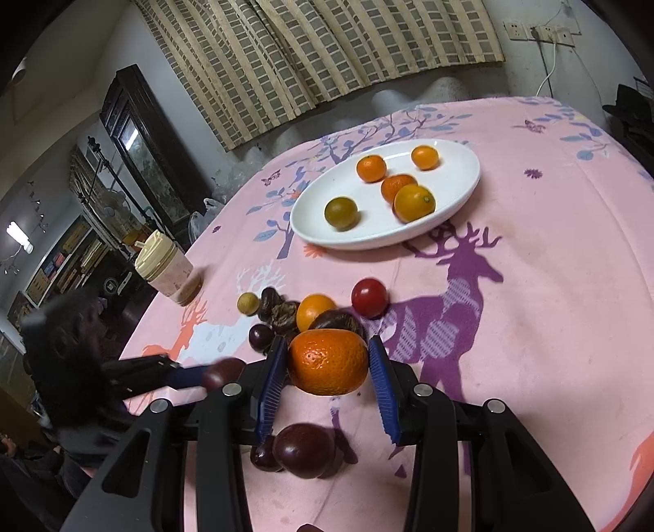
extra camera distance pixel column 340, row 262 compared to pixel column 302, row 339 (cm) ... 14.7
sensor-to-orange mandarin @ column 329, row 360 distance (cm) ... 11.0
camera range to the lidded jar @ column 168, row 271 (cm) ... 34.3
